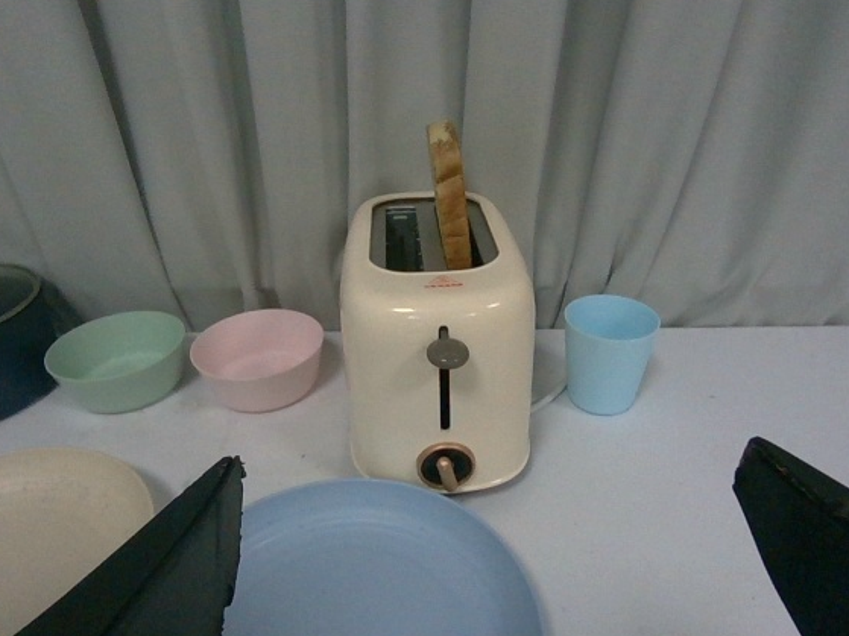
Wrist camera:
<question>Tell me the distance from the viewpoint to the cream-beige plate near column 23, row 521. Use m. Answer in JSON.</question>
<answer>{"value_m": 0.419}</answer>
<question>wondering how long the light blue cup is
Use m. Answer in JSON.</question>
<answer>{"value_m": 0.101}</answer>
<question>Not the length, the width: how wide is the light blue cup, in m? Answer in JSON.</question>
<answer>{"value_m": 0.065}</answer>
